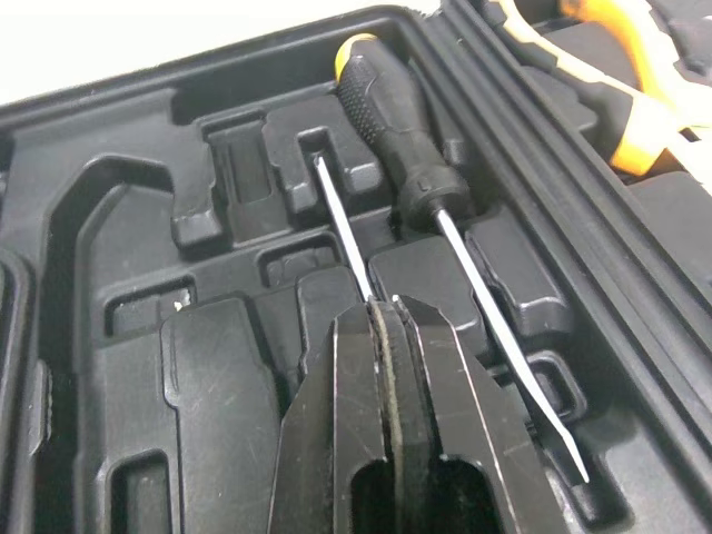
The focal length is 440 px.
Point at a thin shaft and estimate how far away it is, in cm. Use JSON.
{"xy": [503, 334], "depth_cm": 10.4}
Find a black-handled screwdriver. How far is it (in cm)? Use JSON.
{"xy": [382, 99], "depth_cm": 14.1}
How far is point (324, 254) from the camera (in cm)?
13.6
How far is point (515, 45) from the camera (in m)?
0.14
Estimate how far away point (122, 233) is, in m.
0.14
